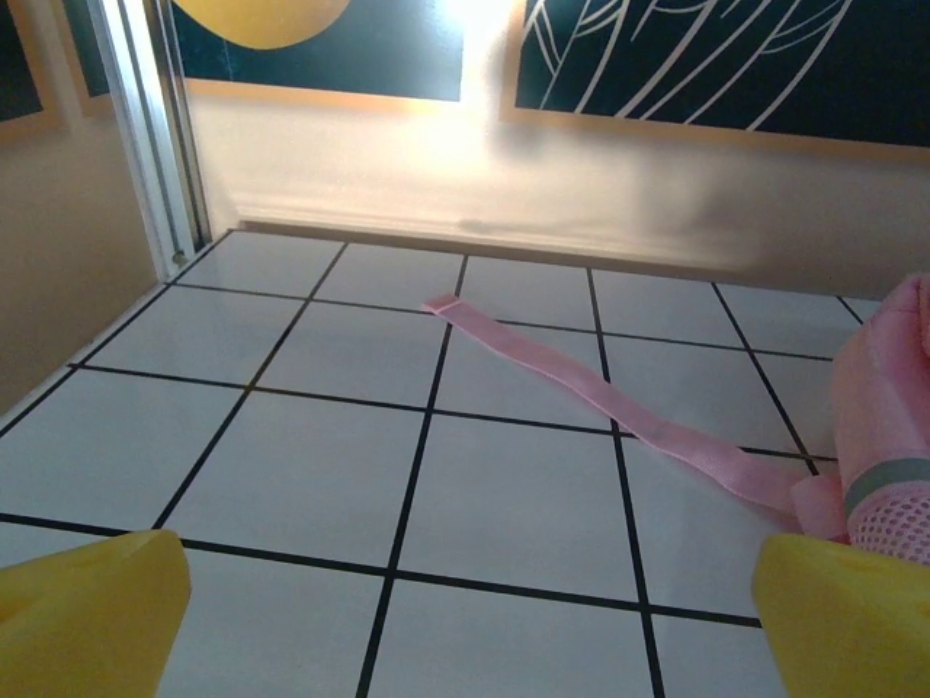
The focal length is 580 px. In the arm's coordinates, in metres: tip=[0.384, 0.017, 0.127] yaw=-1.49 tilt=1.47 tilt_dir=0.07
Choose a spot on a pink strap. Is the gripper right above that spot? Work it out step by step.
Pink strap: at (611, 393)
Where the gripper would land: below the picture
Offset right in the picture ≈ 0.092 m
Offset up in the picture ≈ 0.207 m
Picture right, in the arm's axes = (cos(yaw), sin(yaw)) = (cos(-1.49), sin(-1.49)) = (0.081, -0.997)
Picture up, in the arm's axes = (-sin(yaw), cos(yaw)) = (0.997, 0.081)
Move = offset right × picture right + offset up × picture up = 0.092 × (0.081, -0.997) + 0.207 × (0.997, 0.081) = (0.214, -0.075) m
New position = tip + move = (0.384, 0.017) + (0.214, -0.075) = (0.598, -0.058) m
Length of the move = √(0.214² + (-0.075)²) = 0.227 m
Lined up (within 0.02 m)? 0.227 ≥ 0.02, so no
